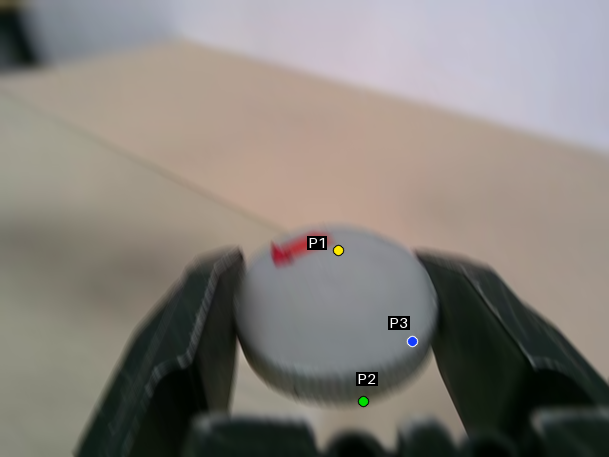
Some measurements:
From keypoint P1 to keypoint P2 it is 3.8 cm.
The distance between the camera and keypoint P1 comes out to 9.9 cm.
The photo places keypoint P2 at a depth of 7.3 cm.
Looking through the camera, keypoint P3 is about 7.6 cm away.
